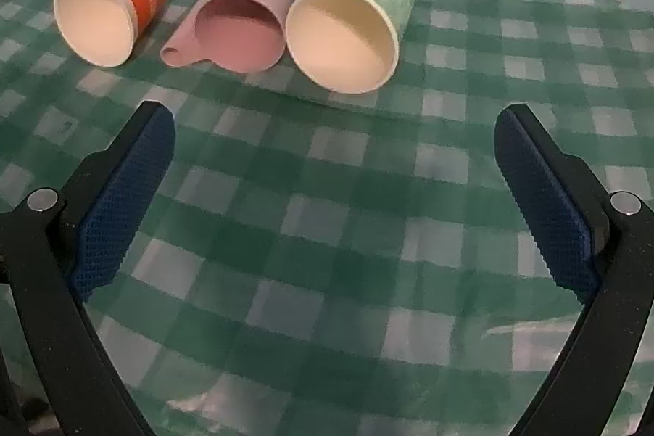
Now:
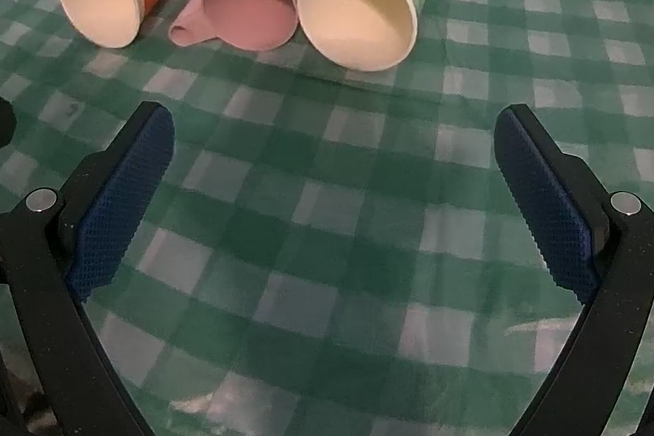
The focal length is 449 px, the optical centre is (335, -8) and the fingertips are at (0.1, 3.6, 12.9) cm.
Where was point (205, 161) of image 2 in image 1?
[196, 175]
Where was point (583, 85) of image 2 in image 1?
[557, 107]
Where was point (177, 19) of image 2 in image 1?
[168, 40]
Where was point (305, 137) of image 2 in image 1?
[291, 155]
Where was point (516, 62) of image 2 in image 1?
[493, 85]
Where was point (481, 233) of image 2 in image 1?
[459, 244]
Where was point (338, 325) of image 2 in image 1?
[325, 328]
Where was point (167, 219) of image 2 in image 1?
[160, 230]
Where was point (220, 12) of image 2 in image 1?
[210, 35]
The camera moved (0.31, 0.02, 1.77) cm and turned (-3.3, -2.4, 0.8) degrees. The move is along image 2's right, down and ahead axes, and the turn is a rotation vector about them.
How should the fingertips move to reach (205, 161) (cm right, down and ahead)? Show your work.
Match in image 1: (196, 175)
Lens distortion: too large to triangulate
Depth ≈ 25.2 cm
Right of the camera ≈ -7.9 cm
Down from the camera ≈ 10.3 cm
Offset = (right, down, depth) - fingertips = (-7.9, 10.3, 25.2) - (0.1, 3.6, 12.9) = (-8.0, 6.7, 12.3) cm
Between the fingers? no
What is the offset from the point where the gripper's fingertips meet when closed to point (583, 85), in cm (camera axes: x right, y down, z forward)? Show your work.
Match in image 1: (557, 107)
Lens distortion: too large to triangulate
Depth ≈ 28.4 cm
Right of the camera ≈ 18.0 cm
Down from the camera ≈ 6.7 cm
Offset = (right, down, depth) - fingertips = (18.0, 6.7, 28.4) - (0.1, 3.6, 12.9) = (17.9, 3.1, 15.5) cm
Between the fingers? no
